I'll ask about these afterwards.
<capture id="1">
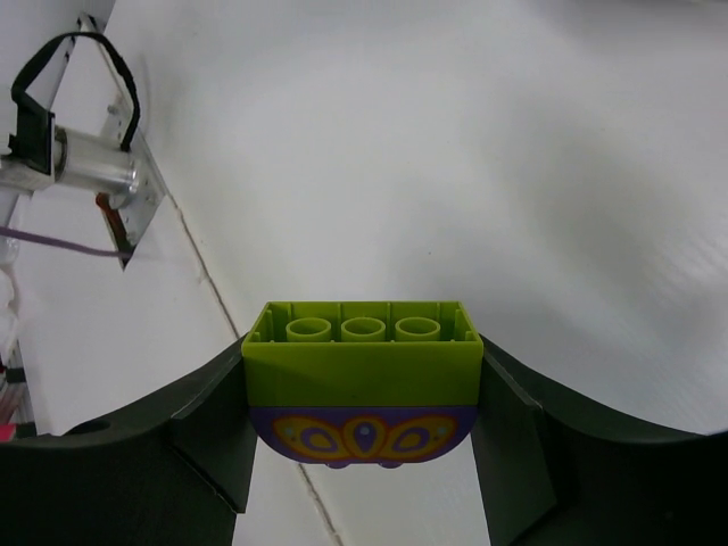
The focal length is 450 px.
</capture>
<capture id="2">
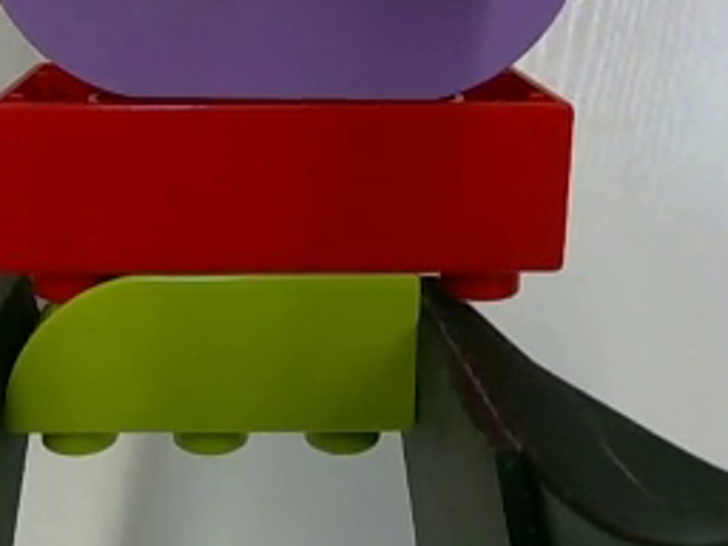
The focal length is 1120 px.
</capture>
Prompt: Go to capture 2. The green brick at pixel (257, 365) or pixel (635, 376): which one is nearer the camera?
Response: the green brick at pixel (257, 365)

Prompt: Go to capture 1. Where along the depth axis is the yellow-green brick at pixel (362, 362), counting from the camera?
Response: 12cm or so.

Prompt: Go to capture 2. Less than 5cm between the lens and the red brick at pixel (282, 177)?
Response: no

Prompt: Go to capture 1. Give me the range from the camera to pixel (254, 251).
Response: That's 41cm.

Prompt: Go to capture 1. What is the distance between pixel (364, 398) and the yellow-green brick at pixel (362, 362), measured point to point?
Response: Straight line: 1cm.

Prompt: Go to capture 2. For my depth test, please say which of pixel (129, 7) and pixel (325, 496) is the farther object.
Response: Pixel (325, 496) is the more distant one.

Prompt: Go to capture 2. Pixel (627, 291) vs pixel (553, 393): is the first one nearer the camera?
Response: no

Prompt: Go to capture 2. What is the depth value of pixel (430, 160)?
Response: Roughly 12cm from the viewpoint.

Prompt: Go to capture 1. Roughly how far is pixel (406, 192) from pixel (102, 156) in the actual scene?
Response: 40cm

